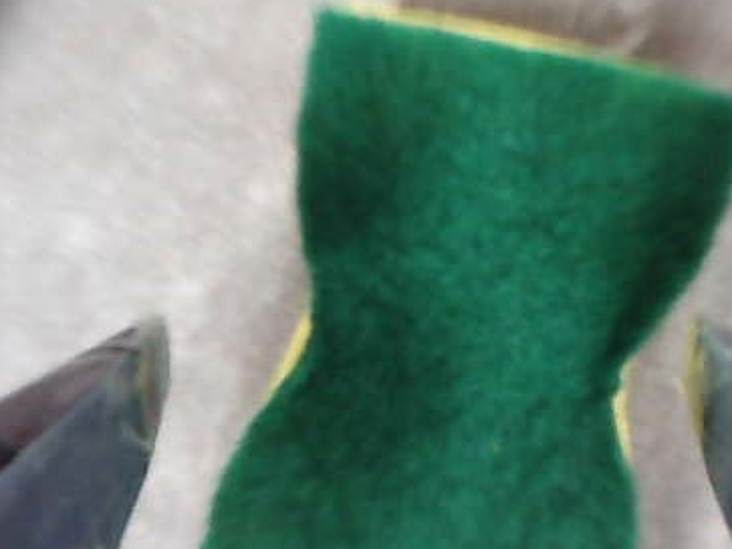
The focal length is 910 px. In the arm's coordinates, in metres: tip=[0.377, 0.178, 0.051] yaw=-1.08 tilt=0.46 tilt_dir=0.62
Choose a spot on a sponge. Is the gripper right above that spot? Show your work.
Sponge: at (482, 368)
Spot straight below the gripper: (428, 340)
Gap right in the picture ≈ 0.008 m
Gap up in the picture ≈ -0.003 m
Picture right, in the arm's axes = (cos(yaw), sin(yaw)) = (cos(-1.08), sin(-1.08)) = (0.471, -0.882)
Picture up, in the arm's axes = (-sin(yaw), cos(yaw)) = (0.882, 0.471)
Move = gap right × picture right + gap up × picture up = 0.008 × (0.471, -0.882) + (-0.003) × (0.882, 0.471) = (0.001, -0.008) m
New position = tip + move = (0.377, 0.178) + (0.001, -0.008) = (0.378, 0.170) m
Distance to move = √(0.001² + (-0.008)²) = 0.008 m
Lined up (within 0.02 m)? 0.008 < 0.02, so yes
